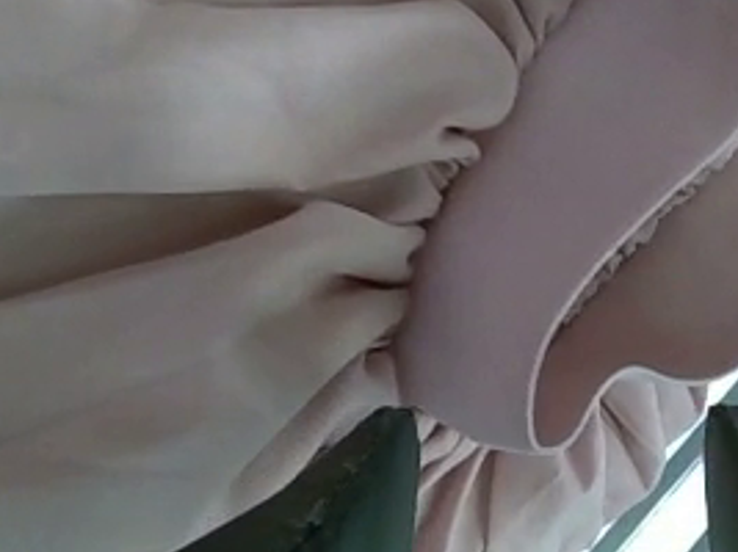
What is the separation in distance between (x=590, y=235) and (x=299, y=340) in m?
0.06

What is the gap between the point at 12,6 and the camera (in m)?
0.16

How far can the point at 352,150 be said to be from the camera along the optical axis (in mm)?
187

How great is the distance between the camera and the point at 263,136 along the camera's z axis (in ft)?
0.58

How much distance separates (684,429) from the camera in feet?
0.91

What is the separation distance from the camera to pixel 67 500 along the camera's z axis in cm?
17.9

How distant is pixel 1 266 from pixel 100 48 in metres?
0.04

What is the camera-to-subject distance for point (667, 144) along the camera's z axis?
18.0cm

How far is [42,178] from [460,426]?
0.283 feet

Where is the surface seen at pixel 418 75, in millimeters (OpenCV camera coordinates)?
(9, -35, 187)

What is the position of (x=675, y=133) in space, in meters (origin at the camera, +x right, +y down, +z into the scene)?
(0.052, -0.025, 0.180)

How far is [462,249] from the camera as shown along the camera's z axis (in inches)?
7.88

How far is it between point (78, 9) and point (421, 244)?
0.07 metres

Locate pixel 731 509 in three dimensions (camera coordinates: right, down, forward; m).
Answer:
(0.042, 0.027, 0.120)

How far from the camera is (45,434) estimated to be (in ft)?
0.58

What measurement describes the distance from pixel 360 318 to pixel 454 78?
0.156 ft

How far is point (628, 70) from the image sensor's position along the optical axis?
0.19m

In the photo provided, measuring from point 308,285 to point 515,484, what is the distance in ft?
0.25
